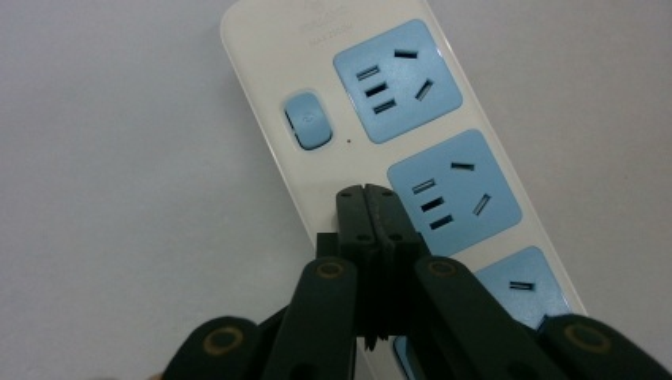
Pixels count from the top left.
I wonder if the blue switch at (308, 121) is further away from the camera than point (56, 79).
No
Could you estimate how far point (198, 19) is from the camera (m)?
Roughly 0.15 meters
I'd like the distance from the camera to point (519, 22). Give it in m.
Roughly 0.15 meters
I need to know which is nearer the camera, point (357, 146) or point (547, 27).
Point (357, 146)
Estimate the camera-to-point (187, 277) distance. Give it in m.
Roughly 0.14 meters
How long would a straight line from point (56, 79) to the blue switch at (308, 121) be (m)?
Roughly 0.12 meters
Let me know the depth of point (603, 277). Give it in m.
Roughly 0.14 meters
